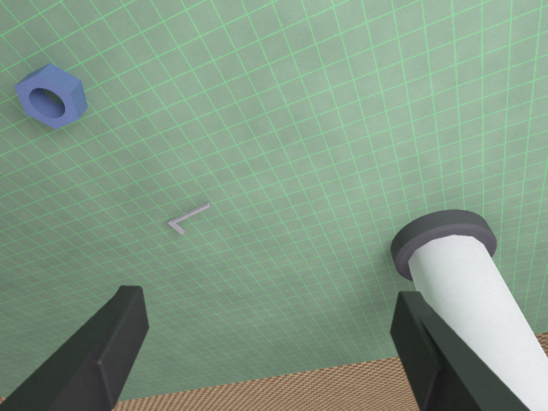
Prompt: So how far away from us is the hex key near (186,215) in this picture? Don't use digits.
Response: thirty-one centimetres

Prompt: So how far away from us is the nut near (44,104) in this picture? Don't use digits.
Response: twenty-three centimetres

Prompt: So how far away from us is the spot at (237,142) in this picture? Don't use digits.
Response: twenty-six centimetres

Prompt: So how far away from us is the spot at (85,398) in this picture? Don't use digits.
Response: seven centimetres

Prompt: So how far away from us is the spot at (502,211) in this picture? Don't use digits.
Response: thirty-one centimetres

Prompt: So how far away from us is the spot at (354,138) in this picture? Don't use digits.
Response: twenty-six centimetres

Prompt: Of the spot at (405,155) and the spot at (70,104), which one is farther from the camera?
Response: the spot at (405,155)

